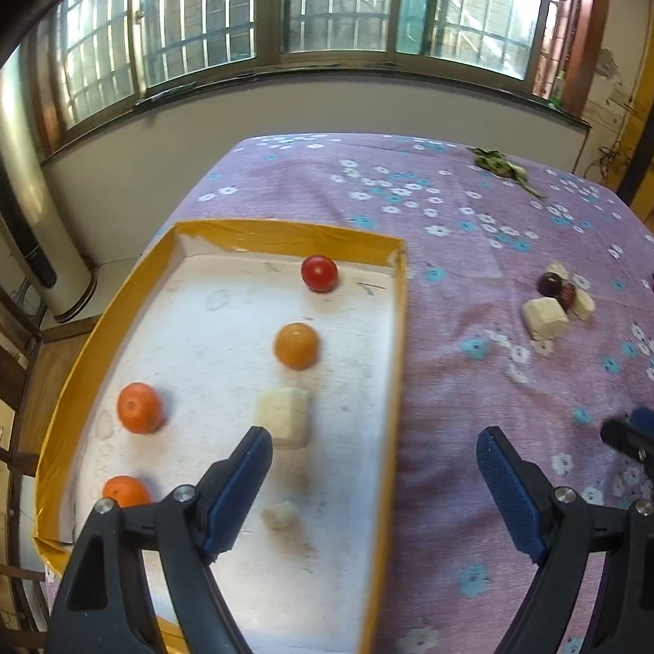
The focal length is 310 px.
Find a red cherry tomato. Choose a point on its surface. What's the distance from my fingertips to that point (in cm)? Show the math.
Where the fingertips would meet: at (372, 427), depth: about 13.1 cm
Red cherry tomato: at (320, 273), depth: about 24.5 cm
Forward = object depth - fingertip depth = 24.5 - 13.1 = 11.4 cm
Right of the fingertips: about -4.2 cm
Down from the fingertips: about -9.4 cm
Straight-line distance = sqrt(forward^2 + right^2 + down^2) = sqrt(11.4^2 + (-4.2)^2 + (-9.4)^2) = 15.4 cm
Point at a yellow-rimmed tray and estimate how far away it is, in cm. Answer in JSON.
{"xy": [191, 325], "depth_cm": 22.6}
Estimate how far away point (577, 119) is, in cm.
84.6
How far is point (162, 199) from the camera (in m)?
1.120
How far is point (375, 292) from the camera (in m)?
0.265
